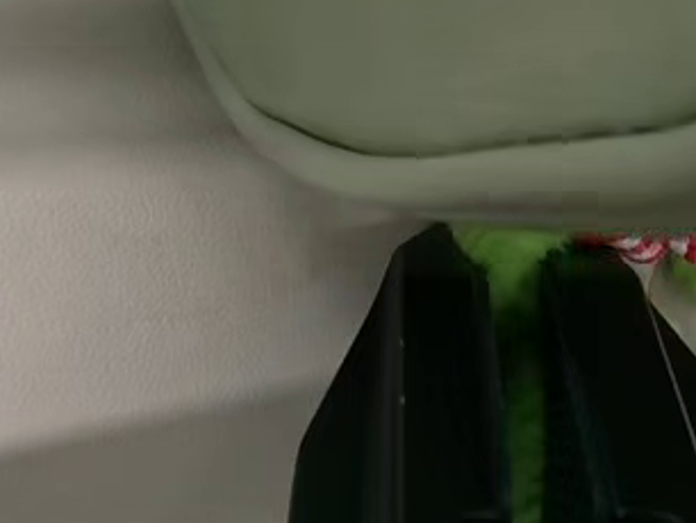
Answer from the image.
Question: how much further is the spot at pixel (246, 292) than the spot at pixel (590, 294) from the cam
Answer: 1.1 in

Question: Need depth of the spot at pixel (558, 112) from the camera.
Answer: 2.7 in

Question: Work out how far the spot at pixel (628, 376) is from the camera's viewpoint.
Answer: 2.7 in

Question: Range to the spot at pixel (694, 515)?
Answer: 2.5 in

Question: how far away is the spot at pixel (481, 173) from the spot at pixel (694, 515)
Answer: 1.2 in

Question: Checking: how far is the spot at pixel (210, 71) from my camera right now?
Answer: 3.6 in

